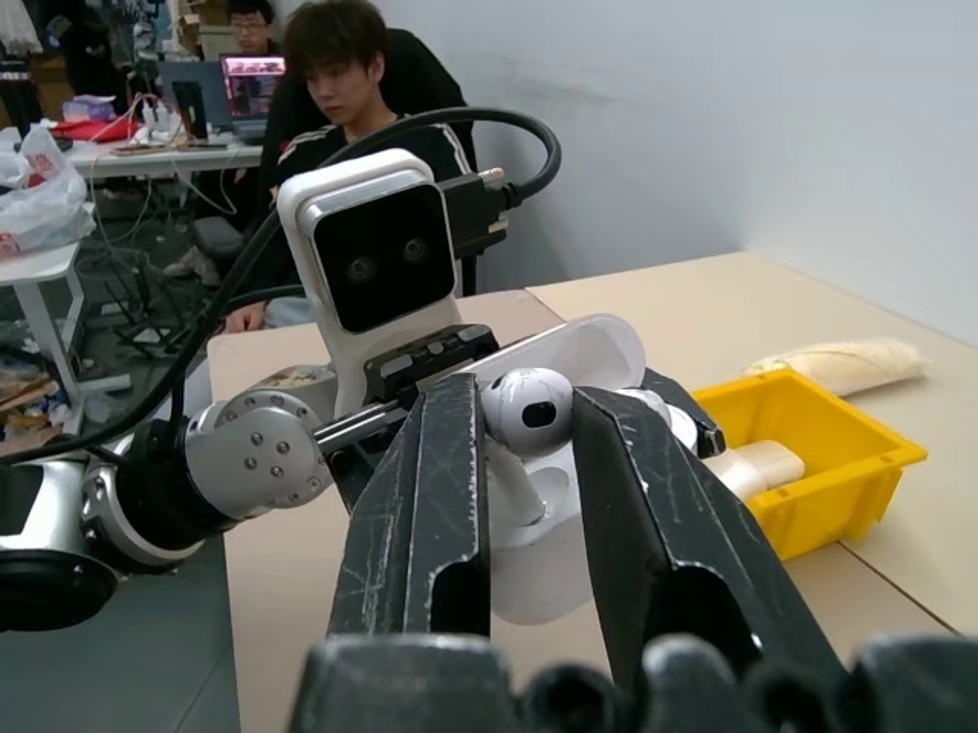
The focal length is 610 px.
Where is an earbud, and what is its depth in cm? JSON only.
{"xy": [527, 403], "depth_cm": 9.7}
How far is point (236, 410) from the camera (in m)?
0.255
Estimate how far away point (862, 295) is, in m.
0.745
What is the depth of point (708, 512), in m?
0.065
